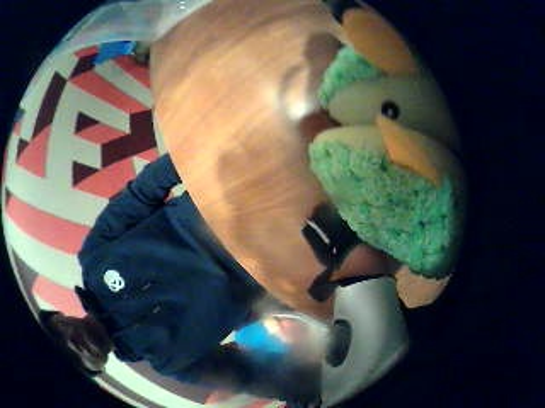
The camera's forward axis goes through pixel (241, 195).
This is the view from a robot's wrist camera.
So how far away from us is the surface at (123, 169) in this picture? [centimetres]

Around 82.4 centimetres.

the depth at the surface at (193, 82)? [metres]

It's about 0.064 metres away.

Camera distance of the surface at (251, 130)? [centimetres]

I'd say 6.2 centimetres.

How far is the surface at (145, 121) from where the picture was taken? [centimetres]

Looks like 104.7 centimetres.

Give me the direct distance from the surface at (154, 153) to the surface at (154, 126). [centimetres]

Looks like 33.7 centimetres.

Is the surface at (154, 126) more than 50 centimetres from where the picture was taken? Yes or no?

yes

